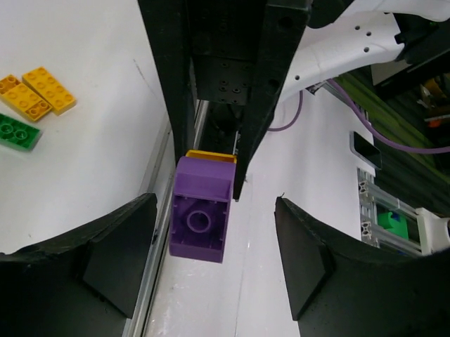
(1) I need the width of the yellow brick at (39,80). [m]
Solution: 0.031 m
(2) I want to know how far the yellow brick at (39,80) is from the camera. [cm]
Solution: 37.8 cm
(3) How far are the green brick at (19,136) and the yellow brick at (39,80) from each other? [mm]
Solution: 85 mm
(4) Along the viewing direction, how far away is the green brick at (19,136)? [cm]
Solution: 35.4 cm
